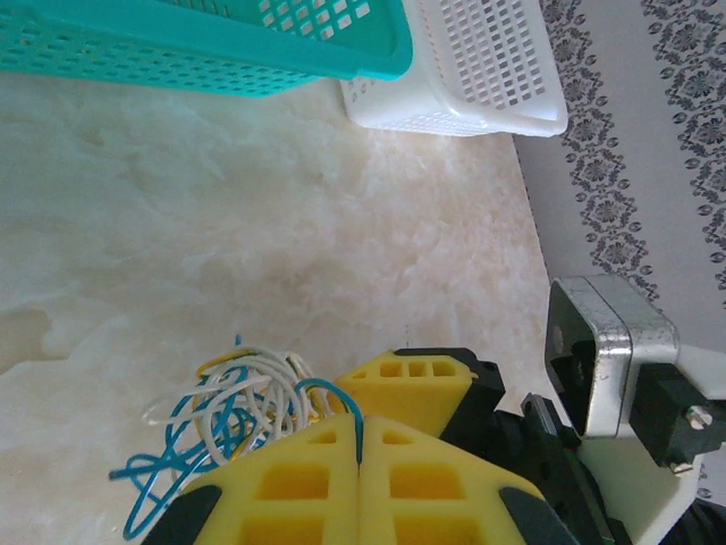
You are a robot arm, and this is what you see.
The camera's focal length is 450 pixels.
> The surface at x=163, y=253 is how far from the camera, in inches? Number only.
9.6
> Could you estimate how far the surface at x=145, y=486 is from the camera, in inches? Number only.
8.3
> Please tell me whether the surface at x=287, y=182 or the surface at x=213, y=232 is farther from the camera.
surface at x=287, y=182
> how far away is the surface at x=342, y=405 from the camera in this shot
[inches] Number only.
7.3
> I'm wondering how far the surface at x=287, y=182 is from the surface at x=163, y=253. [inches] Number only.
4.2
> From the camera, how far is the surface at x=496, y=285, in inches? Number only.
19.7
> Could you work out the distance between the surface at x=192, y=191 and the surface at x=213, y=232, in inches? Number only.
1.1
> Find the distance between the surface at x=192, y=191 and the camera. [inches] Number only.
10.4
